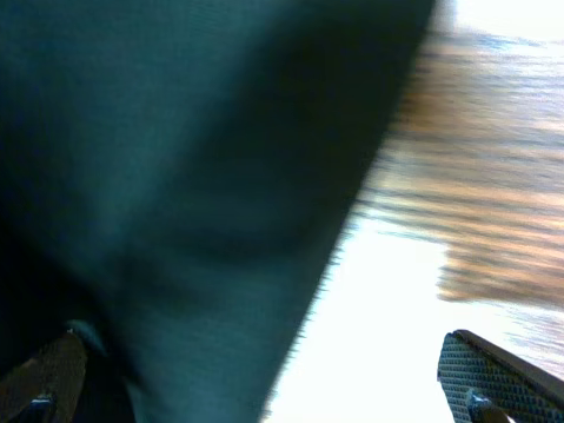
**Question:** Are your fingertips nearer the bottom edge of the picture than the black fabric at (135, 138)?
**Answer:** yes

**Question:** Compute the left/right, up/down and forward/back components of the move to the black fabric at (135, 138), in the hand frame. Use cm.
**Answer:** 3.9 centimetres left / 4.2 centimetres up / 4.5 centimetres forward

